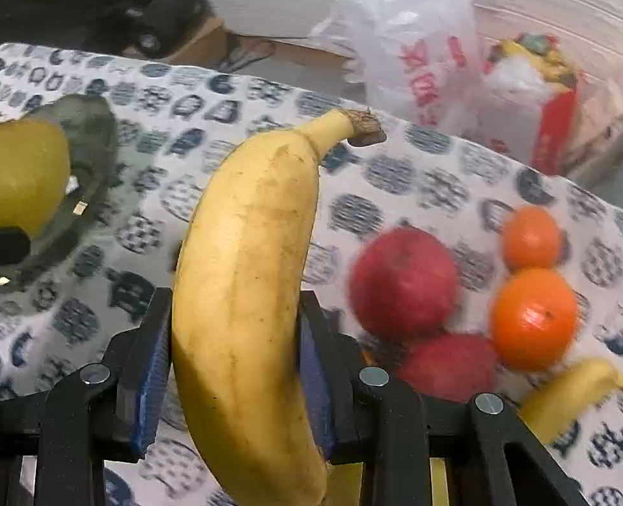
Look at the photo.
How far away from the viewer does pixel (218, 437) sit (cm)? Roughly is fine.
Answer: 10 centimetres
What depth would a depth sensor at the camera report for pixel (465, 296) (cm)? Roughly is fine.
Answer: 27 centimetres
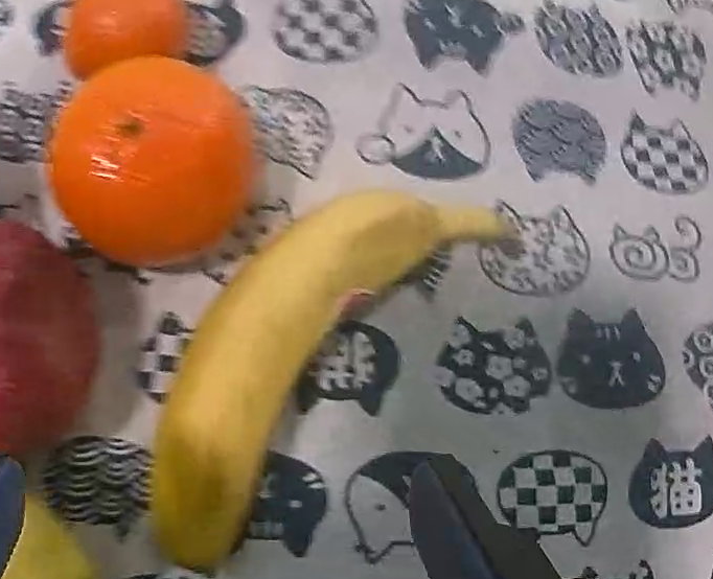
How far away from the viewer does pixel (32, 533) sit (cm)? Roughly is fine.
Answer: 13 centimetres
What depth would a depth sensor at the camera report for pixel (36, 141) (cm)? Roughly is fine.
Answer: 22 centimetres
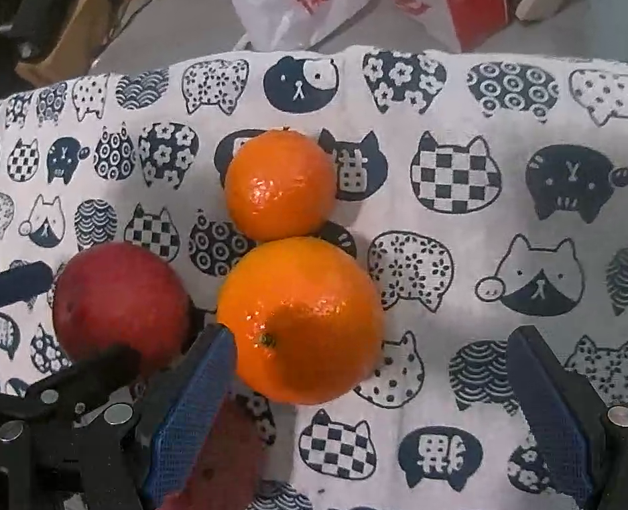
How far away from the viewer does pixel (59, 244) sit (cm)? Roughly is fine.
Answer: 24 centimetres
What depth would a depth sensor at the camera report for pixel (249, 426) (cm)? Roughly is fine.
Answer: 17 centimetres
